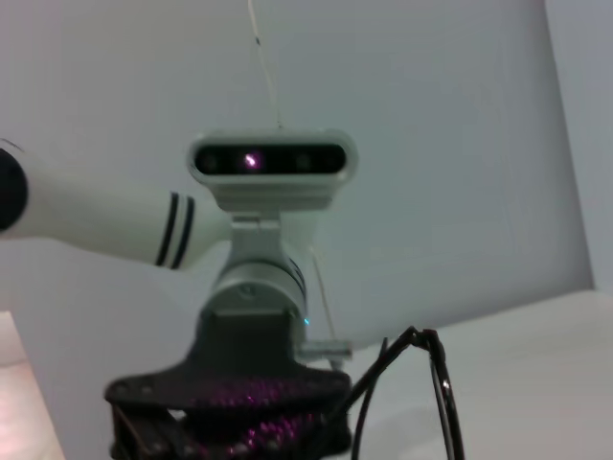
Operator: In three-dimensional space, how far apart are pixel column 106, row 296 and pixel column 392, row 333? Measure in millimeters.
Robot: I get 367 mm.
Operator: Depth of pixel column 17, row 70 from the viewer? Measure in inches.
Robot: 24.4 in, roughly.
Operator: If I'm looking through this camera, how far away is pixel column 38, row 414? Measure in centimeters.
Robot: 223.1 cm, roughly.
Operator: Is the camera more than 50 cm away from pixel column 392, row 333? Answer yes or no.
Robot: Yes
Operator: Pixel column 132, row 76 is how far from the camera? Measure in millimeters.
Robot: 643 mm.
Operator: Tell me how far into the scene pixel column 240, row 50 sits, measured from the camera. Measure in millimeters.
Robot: 658 mm.
